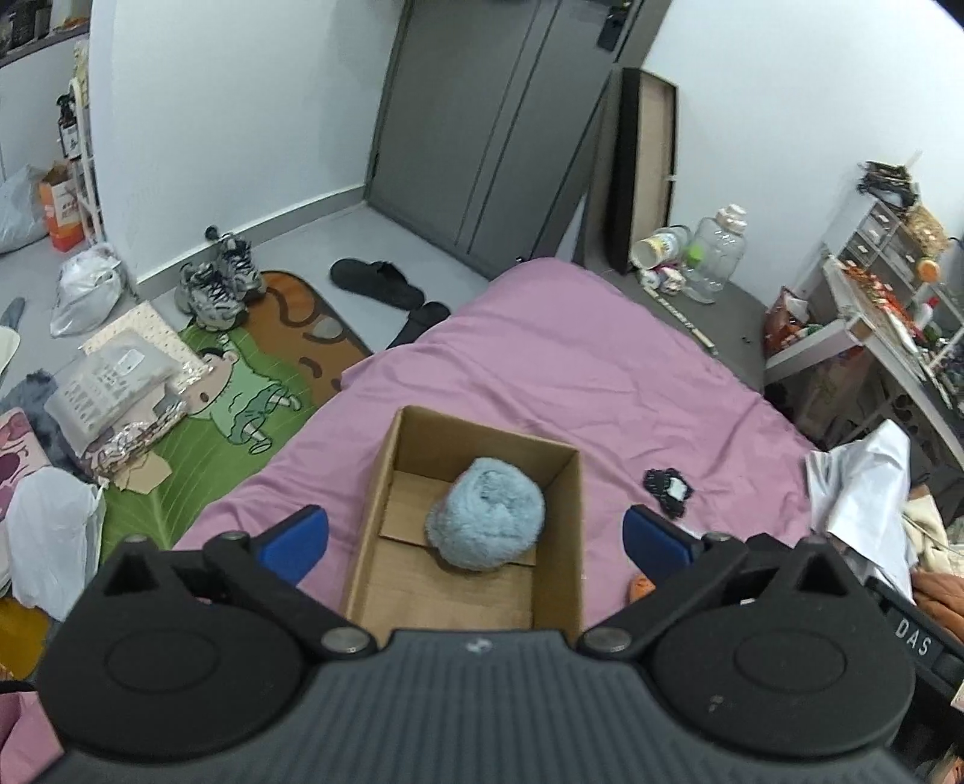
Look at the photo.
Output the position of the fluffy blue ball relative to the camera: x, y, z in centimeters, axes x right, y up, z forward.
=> (0.8, -8.8, 33.5)
